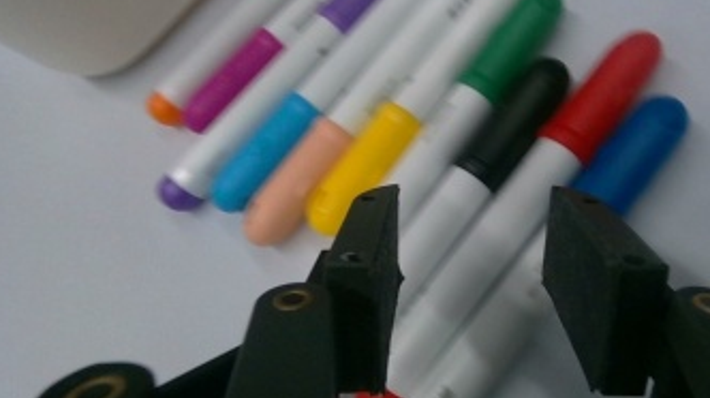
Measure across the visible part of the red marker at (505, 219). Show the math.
True size ~ 1.5 cm
Edge pixels: (488, 206), (528, 237)
Size in pixels = sqrt((528 - 488)**2 + (237 - 206)**2) = 51 px
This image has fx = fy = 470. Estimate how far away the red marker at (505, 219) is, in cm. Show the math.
Depth = focal length * true size / size in pixels = 470 * 1.5 / 51 = 13.8 cm
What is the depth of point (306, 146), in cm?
15.7
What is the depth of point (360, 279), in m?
0.071
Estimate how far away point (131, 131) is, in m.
0.200
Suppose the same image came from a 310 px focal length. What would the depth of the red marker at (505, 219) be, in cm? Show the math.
Depth = focal length * true size / size in pixels = 310 * 1.5 / 51 = 9.1 cm
